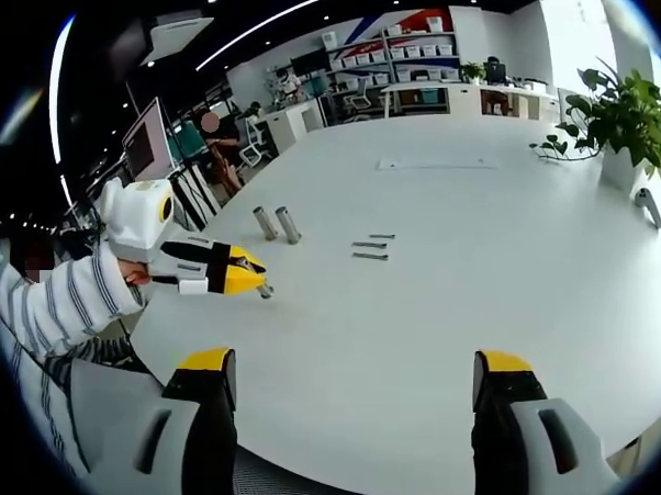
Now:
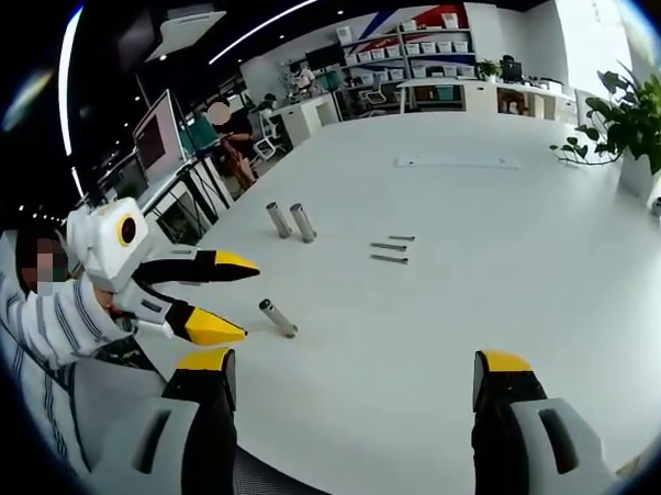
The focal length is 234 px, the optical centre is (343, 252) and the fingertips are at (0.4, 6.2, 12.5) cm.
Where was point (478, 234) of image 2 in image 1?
[457, 231]
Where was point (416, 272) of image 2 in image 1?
[398, 270]
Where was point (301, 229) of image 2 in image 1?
[286, 232]
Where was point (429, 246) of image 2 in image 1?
[411, 245]
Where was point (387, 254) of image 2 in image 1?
[368, 251]
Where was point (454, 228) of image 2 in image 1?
[433, 226]
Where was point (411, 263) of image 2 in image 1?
[391, 260]
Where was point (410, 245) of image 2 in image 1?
[390, 242]
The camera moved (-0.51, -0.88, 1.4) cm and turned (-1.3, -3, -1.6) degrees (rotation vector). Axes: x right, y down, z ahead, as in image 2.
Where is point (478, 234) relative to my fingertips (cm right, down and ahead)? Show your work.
In image 1: (457, 231)
Lens distortion: too large to triangulate
Depth ≈ 29.1 cm
Right of the camera ≈ 19.0 cm
Down from the camera ≈ -2.5 cm
Offset = (right, down, depth) - fingertips = (19.0, -2.5, 29.1) - (0.4, 6.2, 12.5) = (18.6, -8.7, 16.6) cm
If I closed now, would that point be between the fingertips? no
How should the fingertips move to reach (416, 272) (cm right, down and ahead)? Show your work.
In image 1: (398, 270)
Lens distortion: small
With the camera's turn undone = (398, 270) rotated by (1.3, 3, 1.6) degrees = (411, 267)
Disparity in x = 411 - 416 = -5 px, too small to triangulate
Depth ≈ 27.7 cm
Right of the camera ≈ 9.0 cm
Down from the camera ≈ 2.5 cm
Offset = (right, down, depth) - fingertips = (9.0, 2.5, 27.7) - (0.4, 6.2, 12.5) = (8.6, -3.7, 15.2) cm
If I closed now, would that point be between the fingertips? no
